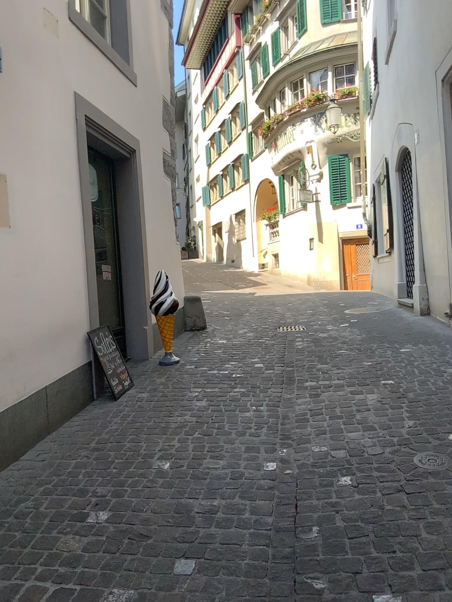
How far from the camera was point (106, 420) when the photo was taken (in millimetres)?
3584

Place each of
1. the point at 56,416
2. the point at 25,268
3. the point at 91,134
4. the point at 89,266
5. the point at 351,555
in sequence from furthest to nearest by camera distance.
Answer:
the point at 91,134 > the point at 89,266 > the point at 56,416 > the point at 25,268 > the point at 351,555

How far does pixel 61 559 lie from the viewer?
2.10m

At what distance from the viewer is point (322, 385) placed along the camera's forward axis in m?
4.04

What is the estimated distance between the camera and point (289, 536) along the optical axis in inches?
84.7

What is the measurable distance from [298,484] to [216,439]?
73 centimetres

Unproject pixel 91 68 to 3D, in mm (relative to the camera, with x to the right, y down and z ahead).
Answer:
(-1205, -2063, 4484)

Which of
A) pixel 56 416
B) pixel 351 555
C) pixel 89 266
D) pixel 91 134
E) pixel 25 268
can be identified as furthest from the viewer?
pixel 91 134

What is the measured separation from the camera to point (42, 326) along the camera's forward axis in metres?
3.46

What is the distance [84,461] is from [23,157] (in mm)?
1994

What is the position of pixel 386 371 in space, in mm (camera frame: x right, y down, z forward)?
(1341, 610, 4234)

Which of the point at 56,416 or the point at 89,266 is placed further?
the point at 89,266

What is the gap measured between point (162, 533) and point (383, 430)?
1526 millimetres

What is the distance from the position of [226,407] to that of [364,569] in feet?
6.27

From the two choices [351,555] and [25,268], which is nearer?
[351,555]

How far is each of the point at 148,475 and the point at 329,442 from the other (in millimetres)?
1077

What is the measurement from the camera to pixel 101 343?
422cm

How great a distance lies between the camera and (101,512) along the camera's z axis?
2412 mm

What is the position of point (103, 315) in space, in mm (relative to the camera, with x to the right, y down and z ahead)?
(-1115, 144, 4543)

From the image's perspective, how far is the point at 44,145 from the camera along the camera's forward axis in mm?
3572

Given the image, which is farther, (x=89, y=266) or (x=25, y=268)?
(x=89, y=266)

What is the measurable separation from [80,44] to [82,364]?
2.67 meters

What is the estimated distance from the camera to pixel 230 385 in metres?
4.23
